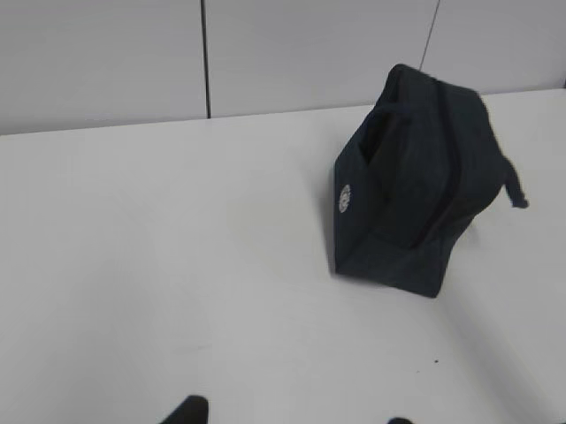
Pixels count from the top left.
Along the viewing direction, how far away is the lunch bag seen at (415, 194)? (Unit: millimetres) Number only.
330
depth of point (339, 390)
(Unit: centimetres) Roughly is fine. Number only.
34
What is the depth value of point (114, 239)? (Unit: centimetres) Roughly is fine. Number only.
43
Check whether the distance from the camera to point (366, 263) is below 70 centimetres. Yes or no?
yes
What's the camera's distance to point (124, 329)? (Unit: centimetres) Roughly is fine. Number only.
37
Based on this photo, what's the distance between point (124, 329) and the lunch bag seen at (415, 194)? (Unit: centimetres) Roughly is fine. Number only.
26
